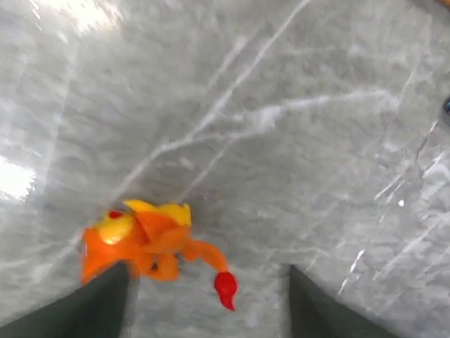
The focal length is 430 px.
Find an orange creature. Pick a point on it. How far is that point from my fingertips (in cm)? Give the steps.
Where the fingertips would meet: pixel (207, 271), depth ~ 14.9 cm
Orange creature: pixel (146, 236), depth ~ 21.6 cm
Ahead = object depth - fingertip depth = 21.6 - 14.9 = 6.7 cm
Right of the fingertips ~ -3.3 cm
Down from the fingertips ~ -0.9 cm
Total distance = sqrt(ahead**2 + right**2 + down**2) = sqrt(6.7**2 + (-3.3)**2 + (-0.9)**2) = 7.5 cm
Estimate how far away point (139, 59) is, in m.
0.227
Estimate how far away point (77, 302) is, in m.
0.103
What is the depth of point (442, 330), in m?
0.359
